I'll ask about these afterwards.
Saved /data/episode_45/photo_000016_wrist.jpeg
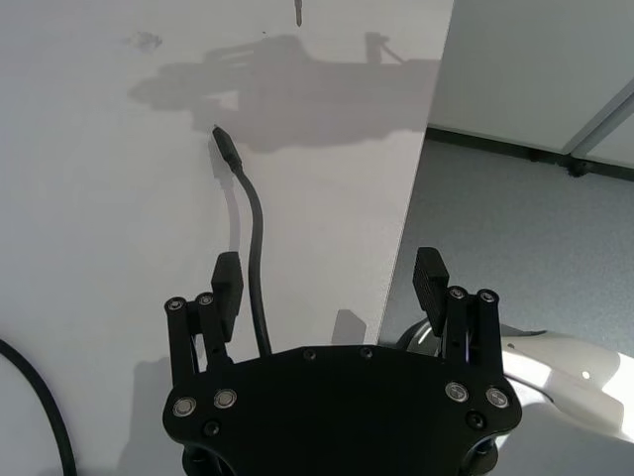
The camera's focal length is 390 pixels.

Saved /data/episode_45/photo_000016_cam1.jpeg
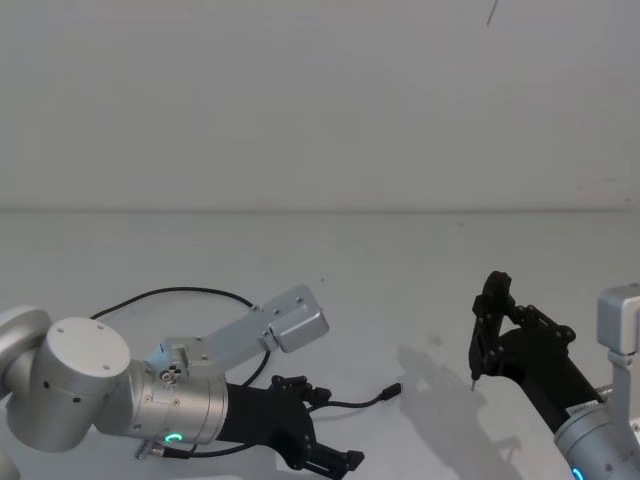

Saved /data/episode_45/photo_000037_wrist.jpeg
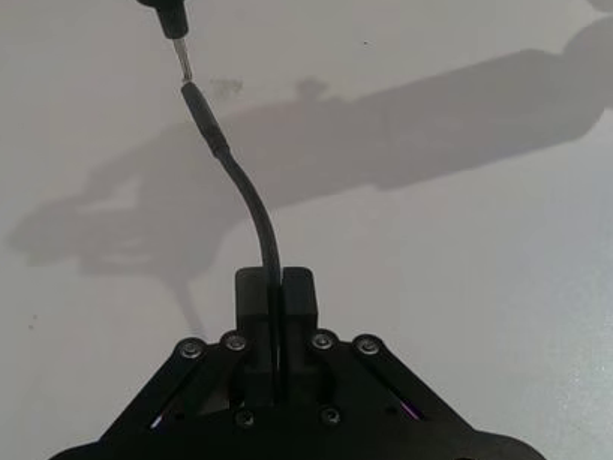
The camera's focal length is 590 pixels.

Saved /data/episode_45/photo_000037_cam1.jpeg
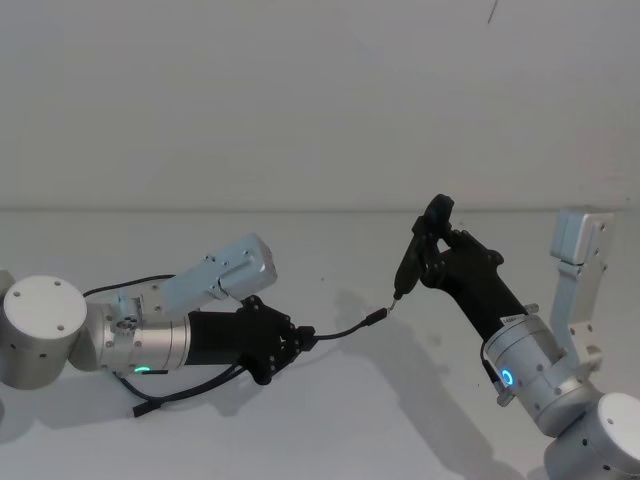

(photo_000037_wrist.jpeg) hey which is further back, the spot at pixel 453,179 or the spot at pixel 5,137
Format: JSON {"estimate": "spot at pixel 5,137"}
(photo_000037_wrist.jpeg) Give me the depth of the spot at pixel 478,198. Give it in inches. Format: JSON {"estimate_in": 9.5}
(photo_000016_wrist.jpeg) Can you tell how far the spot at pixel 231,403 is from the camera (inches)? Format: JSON {"estimate_in": 3.9}
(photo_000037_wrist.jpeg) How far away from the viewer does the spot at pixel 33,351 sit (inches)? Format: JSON {"estimate_in": 9.1}
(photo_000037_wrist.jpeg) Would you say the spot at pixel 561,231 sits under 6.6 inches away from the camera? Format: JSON {"estimate": false}
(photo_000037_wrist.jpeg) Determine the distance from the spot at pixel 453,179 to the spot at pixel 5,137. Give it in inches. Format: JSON {"estimate_in": 9.0}
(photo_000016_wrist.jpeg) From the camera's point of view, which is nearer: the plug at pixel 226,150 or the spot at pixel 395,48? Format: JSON {"estimate": "plug at pixel 226,150"}
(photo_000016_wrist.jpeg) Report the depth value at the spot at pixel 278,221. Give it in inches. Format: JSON {"estimate_in": 8.1}
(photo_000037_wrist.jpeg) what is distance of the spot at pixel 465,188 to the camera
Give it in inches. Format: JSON {"estimate_in": 9.7}
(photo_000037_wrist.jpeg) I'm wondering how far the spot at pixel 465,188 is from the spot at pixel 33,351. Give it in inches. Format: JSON {"estimate_in": 7.4}
